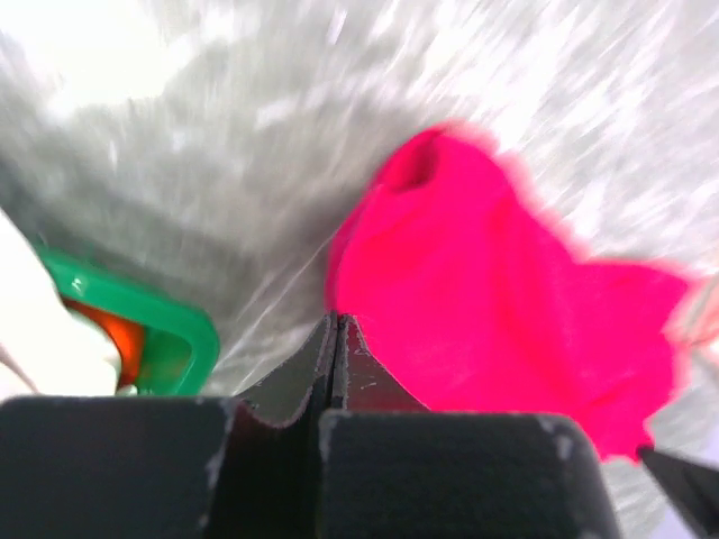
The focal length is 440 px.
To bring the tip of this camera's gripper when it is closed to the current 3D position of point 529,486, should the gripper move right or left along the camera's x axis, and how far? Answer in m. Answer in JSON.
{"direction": "right", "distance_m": 0.018}

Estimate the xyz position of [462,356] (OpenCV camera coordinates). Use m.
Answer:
(0.078, 0.063, 0.328)

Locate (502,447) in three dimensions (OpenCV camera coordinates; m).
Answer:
(0.011, 0.013, 0.032)

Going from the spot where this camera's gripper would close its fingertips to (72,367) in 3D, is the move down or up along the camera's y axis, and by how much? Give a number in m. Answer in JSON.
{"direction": "down", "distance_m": 0.023}

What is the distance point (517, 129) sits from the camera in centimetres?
30.6

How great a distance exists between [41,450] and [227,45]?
22.1cm

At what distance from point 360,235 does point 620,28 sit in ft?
0.841

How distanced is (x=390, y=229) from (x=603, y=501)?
245 millimetres

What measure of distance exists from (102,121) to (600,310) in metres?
0.385

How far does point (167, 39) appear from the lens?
0.200m

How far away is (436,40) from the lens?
259 mm

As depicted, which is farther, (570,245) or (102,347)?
(570,245)

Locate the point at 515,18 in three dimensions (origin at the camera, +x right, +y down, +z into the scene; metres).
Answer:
(0.101, -0.163, 0.278)

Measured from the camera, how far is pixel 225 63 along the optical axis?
21.3cm

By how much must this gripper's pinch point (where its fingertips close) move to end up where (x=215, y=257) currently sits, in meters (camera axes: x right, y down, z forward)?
(-0.072, -0.026, 0.090)

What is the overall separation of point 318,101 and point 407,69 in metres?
0.059

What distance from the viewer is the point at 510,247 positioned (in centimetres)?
31.7

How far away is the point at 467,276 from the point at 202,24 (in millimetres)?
219

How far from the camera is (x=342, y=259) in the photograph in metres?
0.268

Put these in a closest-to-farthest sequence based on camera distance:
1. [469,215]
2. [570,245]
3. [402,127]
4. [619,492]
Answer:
[402,127] → [469,215] → [570,245] → [619,492]

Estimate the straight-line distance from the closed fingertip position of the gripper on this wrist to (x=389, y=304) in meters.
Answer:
0.140

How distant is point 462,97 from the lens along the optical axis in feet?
0.914

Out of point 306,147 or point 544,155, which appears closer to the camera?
point 306,147

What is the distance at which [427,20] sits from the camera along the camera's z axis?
25.3cm

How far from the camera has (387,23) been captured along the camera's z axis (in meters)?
0.243

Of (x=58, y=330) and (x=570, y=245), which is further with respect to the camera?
(x=570, y=245)

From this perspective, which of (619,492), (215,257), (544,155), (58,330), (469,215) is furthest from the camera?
(619,492)
